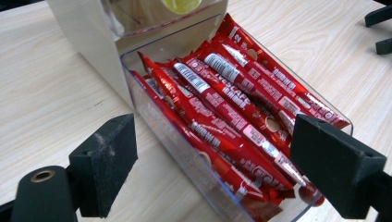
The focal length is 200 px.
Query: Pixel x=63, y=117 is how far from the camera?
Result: 215 mm.
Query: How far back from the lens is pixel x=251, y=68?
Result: 179 mm.
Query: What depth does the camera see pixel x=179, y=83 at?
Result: 167 mm.
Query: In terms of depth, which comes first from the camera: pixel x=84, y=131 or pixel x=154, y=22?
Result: Pixel x=154, y=22.
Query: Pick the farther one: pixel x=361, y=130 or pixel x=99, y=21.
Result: Pixel x=361, y=130.
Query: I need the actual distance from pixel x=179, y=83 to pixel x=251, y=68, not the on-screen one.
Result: 66 mm.
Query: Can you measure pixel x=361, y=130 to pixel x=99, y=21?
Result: 290 mm.
